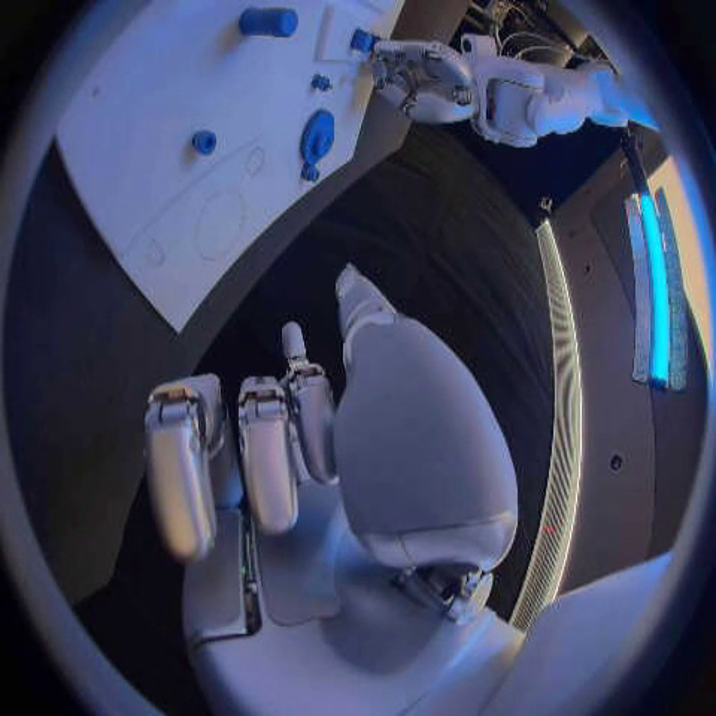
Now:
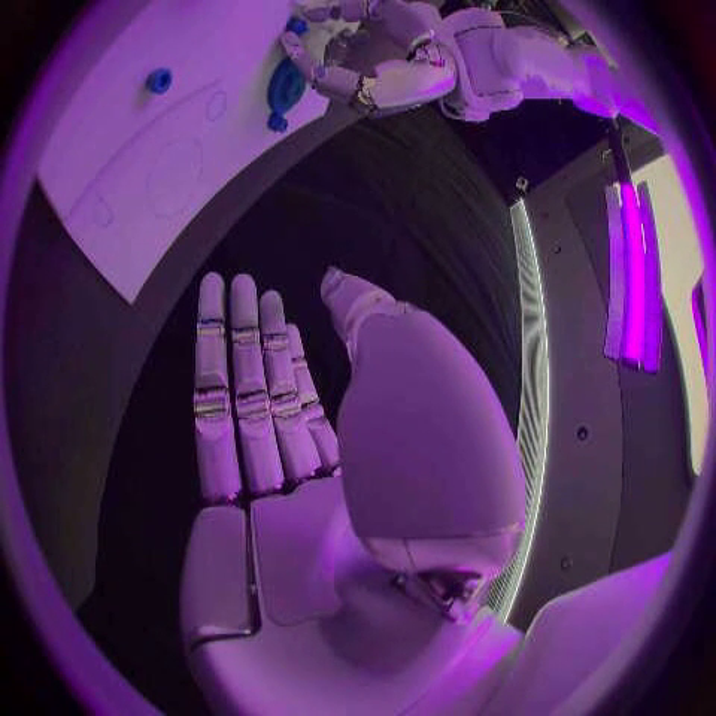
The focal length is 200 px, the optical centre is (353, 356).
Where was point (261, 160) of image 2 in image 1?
[296, 206]
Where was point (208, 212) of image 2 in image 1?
[249, 254]
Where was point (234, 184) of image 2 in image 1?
[272, 228]
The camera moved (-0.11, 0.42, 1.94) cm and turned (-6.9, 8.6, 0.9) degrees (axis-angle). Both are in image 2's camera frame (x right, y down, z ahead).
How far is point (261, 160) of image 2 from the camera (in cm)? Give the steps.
Same point in image 1: (296, 206)
Lens distortion: too large to triangulate
Estimated depth ≈ 21.1 cm
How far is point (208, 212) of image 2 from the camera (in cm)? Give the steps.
Same point in image 1: (249, 254)
Lens distortion: too large to triangulate
Estimated depth ≈ 17.7 cm
